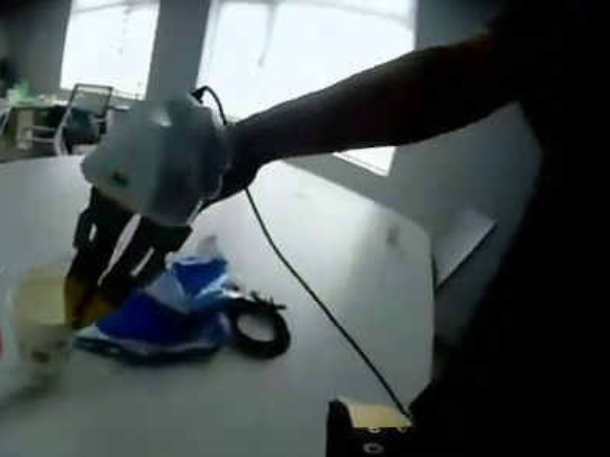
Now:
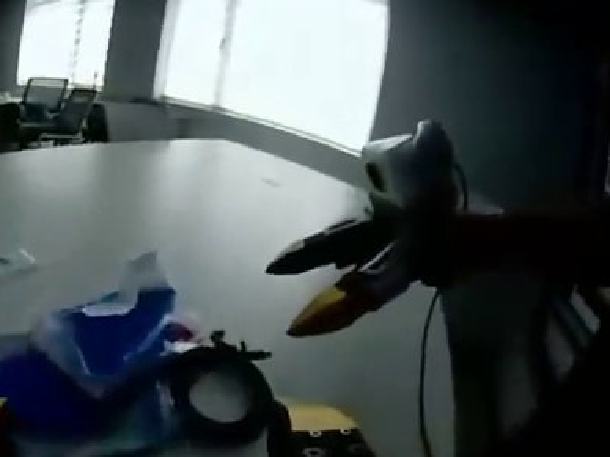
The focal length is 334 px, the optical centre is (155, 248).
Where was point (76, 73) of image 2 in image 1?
[120, 81]
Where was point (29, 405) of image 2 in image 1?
[139, 320]
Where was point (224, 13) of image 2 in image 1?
[262, 31]
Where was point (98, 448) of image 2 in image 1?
[184, 347]
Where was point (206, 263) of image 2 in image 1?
[247, 249]
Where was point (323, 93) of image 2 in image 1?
hidden
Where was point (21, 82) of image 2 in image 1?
[65, 86]
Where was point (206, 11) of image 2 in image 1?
[246, 29]
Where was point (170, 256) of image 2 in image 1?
[221, 243]
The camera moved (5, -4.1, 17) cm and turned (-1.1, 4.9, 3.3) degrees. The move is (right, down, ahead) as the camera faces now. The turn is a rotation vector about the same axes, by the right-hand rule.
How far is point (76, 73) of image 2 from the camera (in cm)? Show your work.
Match in image 1: (120, 81)
Lens distortion: too large to triangulate
Estimated depth ≈ 330.1 cm
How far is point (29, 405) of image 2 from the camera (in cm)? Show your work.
Match in image 1: (139, 320)
Lens distortion: too large to triangulate
Estimated depth ≈ 22.6 cm
